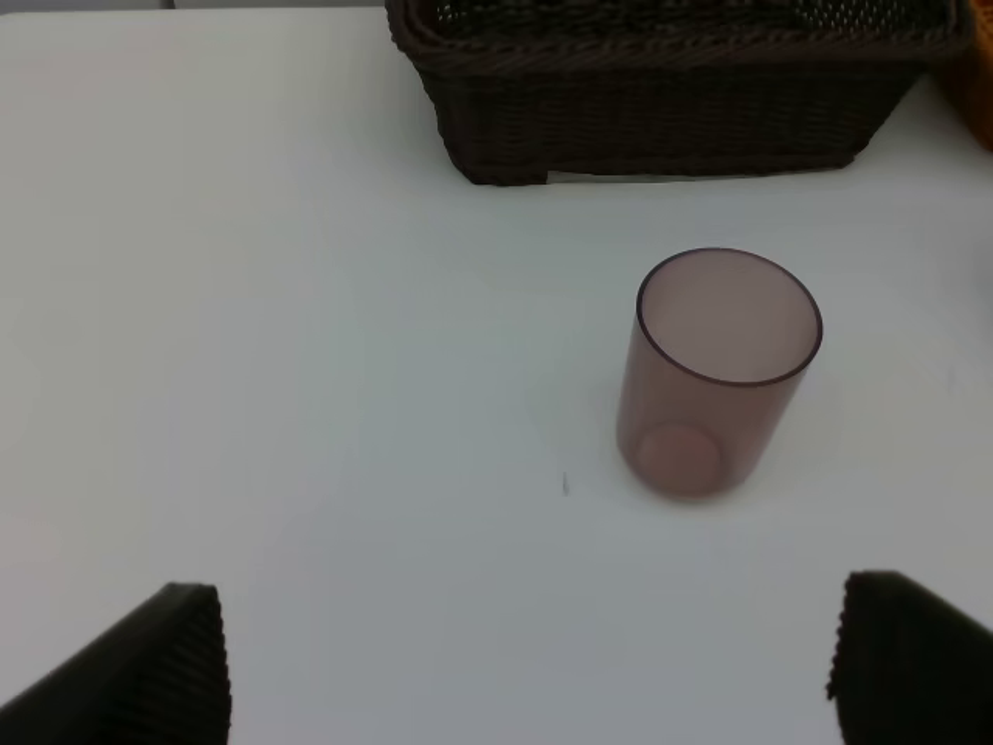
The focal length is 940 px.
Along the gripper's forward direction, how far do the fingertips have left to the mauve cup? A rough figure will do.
26 centimeters

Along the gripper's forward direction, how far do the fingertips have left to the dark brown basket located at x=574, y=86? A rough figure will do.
39 centimeters

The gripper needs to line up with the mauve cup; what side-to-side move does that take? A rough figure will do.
9 centimeters to the right

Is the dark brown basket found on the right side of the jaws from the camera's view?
yes

